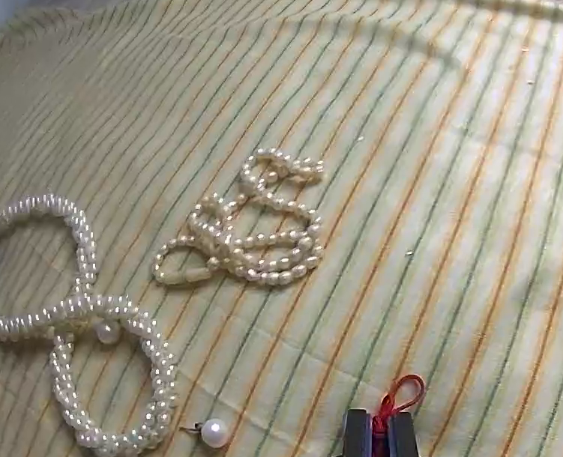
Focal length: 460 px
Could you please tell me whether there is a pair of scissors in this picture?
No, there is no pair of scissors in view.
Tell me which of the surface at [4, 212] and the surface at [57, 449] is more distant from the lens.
The surface at [4, 212].
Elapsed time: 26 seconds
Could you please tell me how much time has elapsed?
26 seconds.
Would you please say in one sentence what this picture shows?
The picture shows strings of pearl-like beads and a pearl-like piece lying on a striped cloth, with a dark object and a red cord at the bottom edge.
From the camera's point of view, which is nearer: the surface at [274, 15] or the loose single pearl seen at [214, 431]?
The loose single pearl seen at [214, 431].
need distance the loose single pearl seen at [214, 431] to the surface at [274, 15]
202 mm.
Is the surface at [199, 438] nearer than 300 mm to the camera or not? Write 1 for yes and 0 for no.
1
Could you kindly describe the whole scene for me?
A pale cloth with green and orange stripes covers the surface, and two strands of pearly beads lie on it, a thicker one at the left and a thinner one near the middle. A round white pearl-like piece sits near the bottom. At the bottom edge there are dark gripper-like parts with a looped red cord between them.
